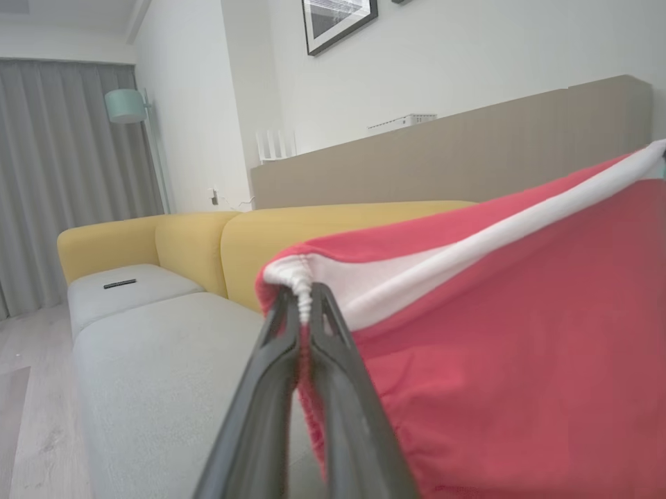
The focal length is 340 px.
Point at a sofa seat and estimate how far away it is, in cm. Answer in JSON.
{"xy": [96, 302], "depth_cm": 150.0}
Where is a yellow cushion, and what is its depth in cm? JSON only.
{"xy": [263, 231], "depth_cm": 121.0}
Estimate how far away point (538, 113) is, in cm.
70.9
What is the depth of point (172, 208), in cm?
306.2
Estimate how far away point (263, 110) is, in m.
1.81
